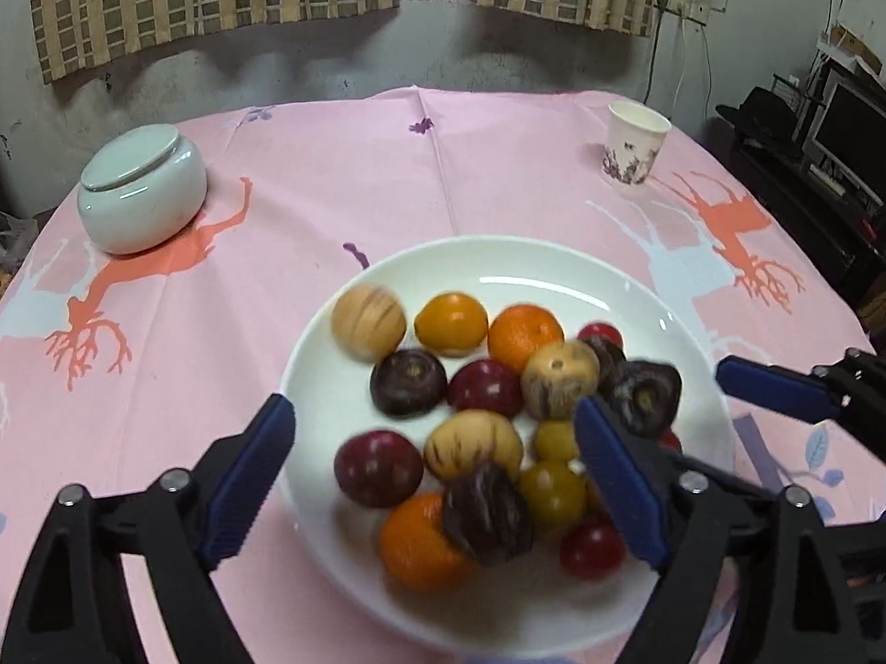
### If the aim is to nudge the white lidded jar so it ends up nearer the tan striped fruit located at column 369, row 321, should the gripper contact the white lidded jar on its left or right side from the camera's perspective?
left

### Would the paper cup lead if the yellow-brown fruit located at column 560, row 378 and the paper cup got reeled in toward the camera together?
no

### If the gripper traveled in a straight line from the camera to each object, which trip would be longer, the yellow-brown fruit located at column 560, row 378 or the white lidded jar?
the white lidded jar

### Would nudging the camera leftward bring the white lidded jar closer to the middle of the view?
yes

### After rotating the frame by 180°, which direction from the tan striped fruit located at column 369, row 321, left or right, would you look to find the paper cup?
left

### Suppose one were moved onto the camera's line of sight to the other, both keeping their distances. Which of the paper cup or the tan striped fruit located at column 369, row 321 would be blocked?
the paper cup

